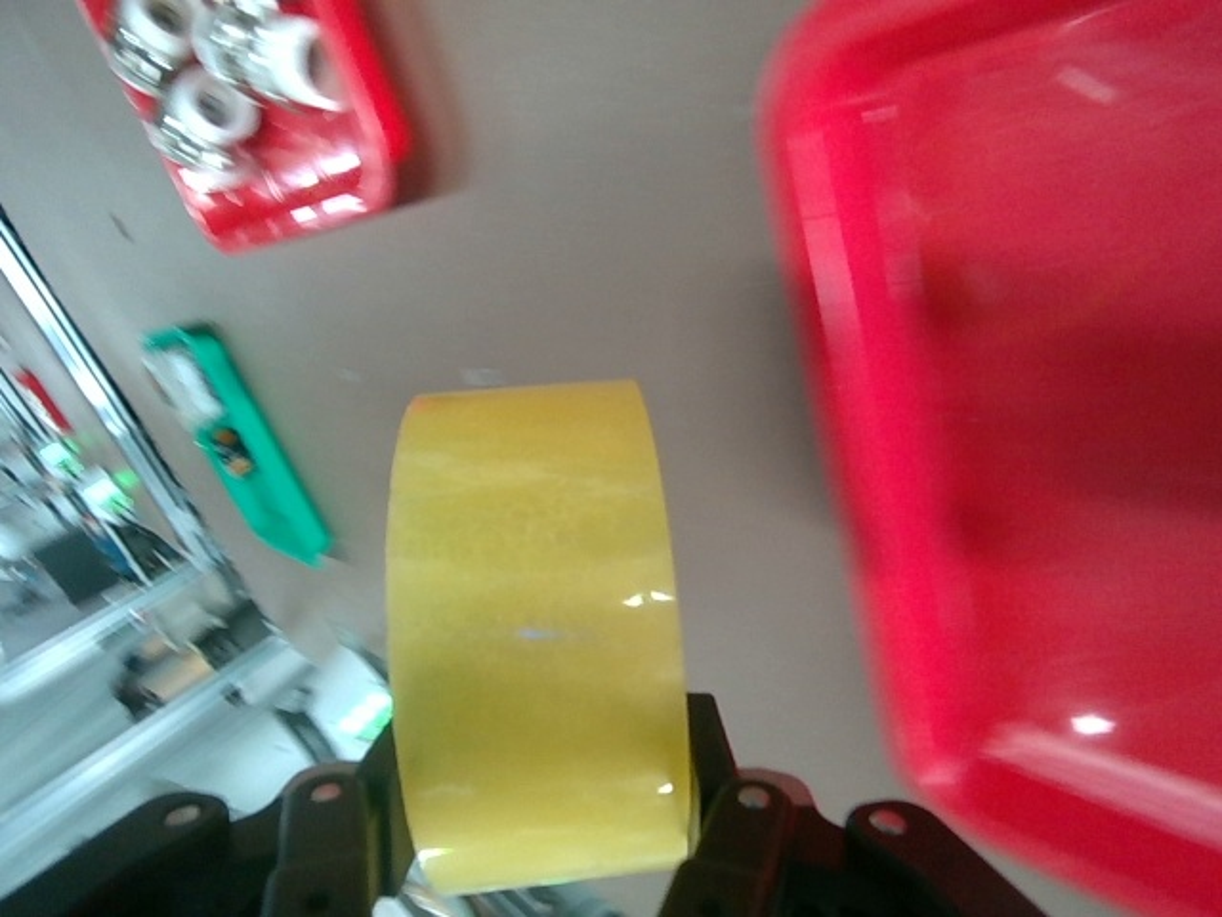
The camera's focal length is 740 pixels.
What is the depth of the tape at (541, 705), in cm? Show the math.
True size ≈ 4.8 cm
Edges: (390, 648), (677, 626)
Size in the image = √((677 - 390)² + (648 - 626)²) = 288 px
Depth = focal length × true size / size in the image = 740 × 4.8 / 288 = 12.3 cm
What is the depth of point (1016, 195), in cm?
20.9
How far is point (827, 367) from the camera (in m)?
0.249
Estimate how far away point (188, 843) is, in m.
0.102
